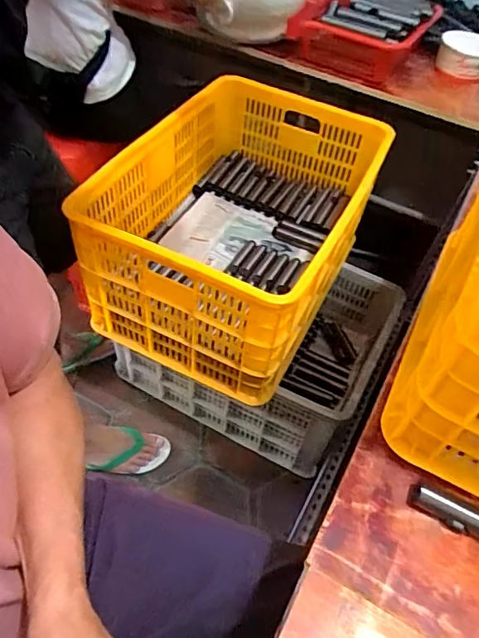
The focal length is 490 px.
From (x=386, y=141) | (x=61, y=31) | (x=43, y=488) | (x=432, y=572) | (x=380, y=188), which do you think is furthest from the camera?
(x=380, y=188)

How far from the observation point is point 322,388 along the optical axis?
3.875 ft

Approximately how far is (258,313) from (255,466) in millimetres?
566

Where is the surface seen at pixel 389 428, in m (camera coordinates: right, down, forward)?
(0.159, 0.117, 0.522)

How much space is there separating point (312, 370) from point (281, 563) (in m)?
0.669

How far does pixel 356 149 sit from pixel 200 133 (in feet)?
1.159

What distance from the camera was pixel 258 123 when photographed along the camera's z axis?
46.35 inches

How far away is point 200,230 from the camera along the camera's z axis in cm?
109.6

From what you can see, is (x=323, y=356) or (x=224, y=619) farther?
(x=323, y=356)

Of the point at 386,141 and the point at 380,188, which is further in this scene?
the point at 380,188

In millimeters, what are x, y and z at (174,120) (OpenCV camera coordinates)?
(-131, -401, 990)

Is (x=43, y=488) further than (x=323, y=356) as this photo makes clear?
No

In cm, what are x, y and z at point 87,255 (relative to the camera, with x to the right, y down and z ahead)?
(-25.8, -10.8, 83.3)

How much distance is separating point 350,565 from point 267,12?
614mm

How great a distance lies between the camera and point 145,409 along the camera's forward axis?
1.249 meters

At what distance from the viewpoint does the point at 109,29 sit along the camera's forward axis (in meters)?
1.026

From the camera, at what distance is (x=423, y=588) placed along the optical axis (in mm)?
448

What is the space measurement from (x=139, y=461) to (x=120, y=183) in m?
0.631

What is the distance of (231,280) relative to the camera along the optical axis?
2.356ft

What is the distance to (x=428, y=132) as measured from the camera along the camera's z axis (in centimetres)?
107.8

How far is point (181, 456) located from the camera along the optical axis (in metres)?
1.190

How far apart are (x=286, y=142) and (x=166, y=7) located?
380mm

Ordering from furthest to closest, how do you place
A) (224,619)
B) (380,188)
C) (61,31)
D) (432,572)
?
(380,188) > (61,31) > (224,619) > (432,572)
